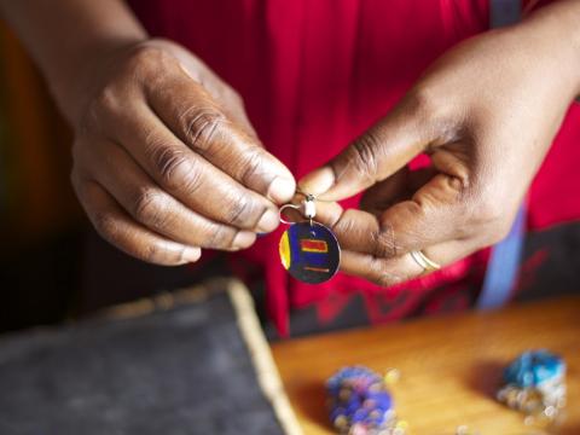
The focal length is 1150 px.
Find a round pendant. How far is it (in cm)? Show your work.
Position in the image: (309, 253)
Opposite edges: (288, 228), (332, 276)
Size in the image = √((332 - 288)² + (276 - 228)²) = 65 px
Actual size ≈ 2.5 cm
Depth = focal length × actual size / size in the image = 1150 × 2.5 / 65 = 44.2 cm
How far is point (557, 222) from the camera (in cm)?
54.7
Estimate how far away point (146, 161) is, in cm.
43.7
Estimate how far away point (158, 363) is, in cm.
60.7
